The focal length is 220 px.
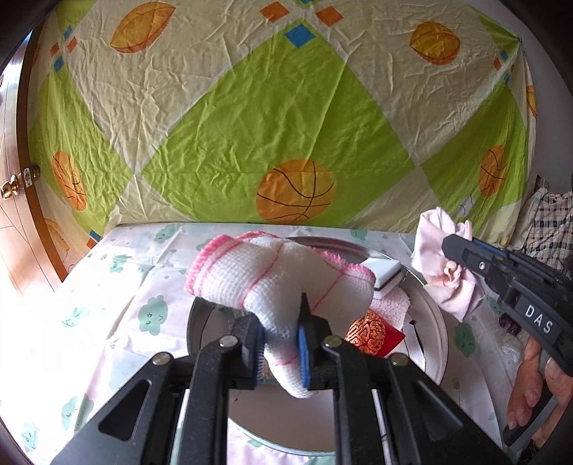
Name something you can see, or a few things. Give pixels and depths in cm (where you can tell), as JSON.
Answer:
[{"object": "white fluffy towel", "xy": [390, 304], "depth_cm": 23.9}, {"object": "wooden door", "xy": [14, 200]}, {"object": "round metal tray", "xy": [430, 311], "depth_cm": 20.7}]

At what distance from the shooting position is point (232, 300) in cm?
9.3

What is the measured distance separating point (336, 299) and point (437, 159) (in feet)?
1.425

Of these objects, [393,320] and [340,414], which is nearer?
[340,414]

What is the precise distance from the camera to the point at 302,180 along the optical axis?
38.2 centimetres

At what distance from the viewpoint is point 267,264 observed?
0.103m

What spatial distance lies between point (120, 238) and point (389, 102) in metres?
0.614

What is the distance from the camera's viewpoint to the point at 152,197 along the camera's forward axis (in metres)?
0.389

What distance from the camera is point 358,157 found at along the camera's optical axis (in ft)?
1.162

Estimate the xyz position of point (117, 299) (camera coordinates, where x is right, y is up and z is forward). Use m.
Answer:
(-0.250, -0.085, 0.261)

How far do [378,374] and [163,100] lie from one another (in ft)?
1.432

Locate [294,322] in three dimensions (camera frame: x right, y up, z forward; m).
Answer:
(0.007, -0.036, 0.096)

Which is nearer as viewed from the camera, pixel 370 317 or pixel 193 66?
pixel 370 317

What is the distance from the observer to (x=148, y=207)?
406 mm

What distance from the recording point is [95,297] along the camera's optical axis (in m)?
0.254

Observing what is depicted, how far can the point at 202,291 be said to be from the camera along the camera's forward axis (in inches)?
3.79

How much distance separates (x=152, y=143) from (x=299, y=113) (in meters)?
0.268

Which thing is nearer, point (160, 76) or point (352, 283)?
point (352, 283)
